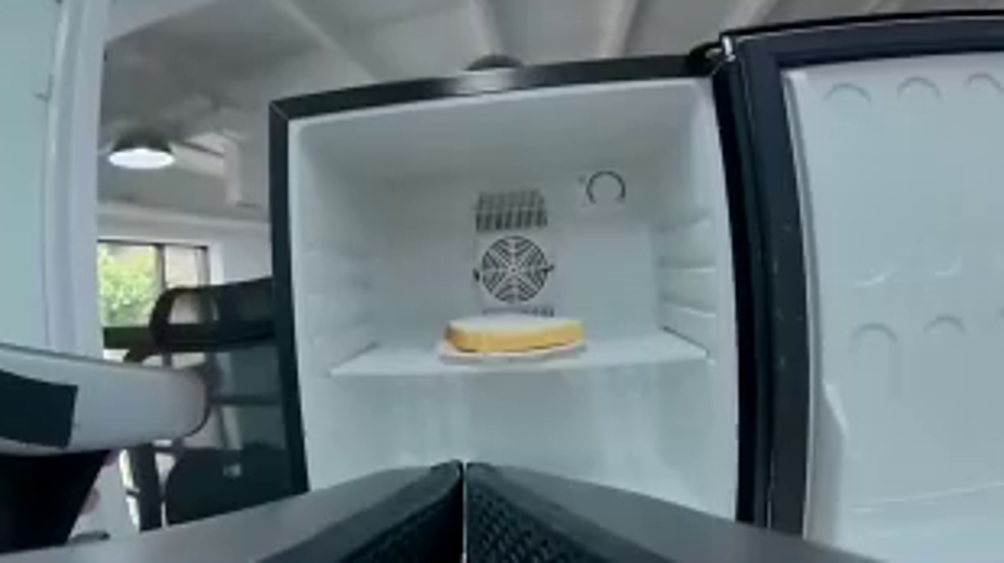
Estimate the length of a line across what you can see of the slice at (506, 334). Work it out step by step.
Real span ~ 13.5 cm
Endpoints: (445, 334), (584, 334)
Span in the image = 584 - 445 = 139 px
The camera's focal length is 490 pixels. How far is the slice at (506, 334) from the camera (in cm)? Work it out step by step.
Distance = focal length * real span / span in the image = 490 * 13.5 / 139 = 47.6 cm
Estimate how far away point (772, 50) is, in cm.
31.9
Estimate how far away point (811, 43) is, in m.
0.308
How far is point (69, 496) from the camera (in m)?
0.128
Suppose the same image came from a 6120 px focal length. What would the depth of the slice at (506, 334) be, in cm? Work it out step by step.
Distance = focal length * real span / span in the image = 6120 * 13.5 / 139 = 594.4 cm
